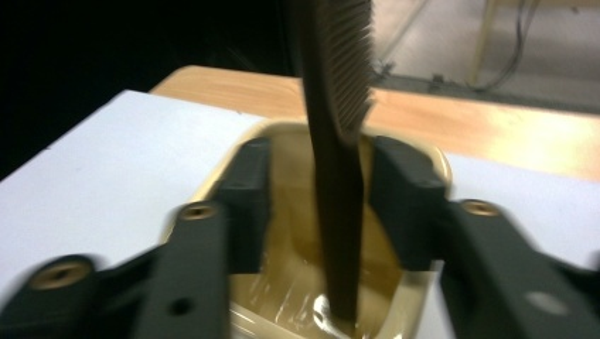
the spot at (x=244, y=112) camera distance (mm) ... 369
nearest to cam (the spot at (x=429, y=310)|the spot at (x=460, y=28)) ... spot at (x=429, y=310)
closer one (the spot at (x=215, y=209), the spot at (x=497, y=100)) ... spot at (x=215, y=209)
